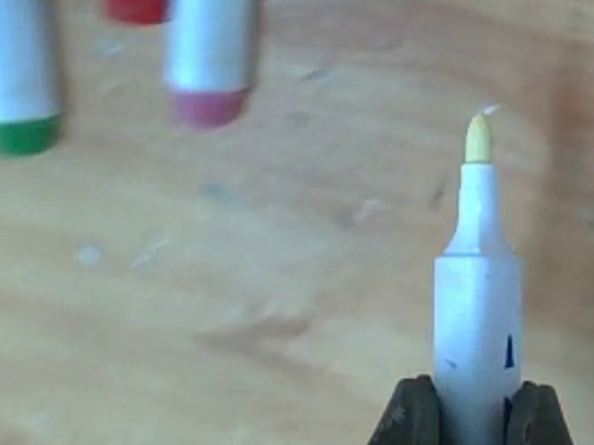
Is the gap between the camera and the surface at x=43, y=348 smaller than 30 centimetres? Yes.
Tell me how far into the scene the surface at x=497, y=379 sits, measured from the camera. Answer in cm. Roughly 12.8 centimetres from the viewpoint.
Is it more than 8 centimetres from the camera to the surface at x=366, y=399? Yes.
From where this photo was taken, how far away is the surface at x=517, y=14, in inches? Approximately 6.4 inches.
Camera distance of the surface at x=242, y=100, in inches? The depth is 7.0 inches.
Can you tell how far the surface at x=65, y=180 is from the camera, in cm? 19.4 centimetres, roughly.
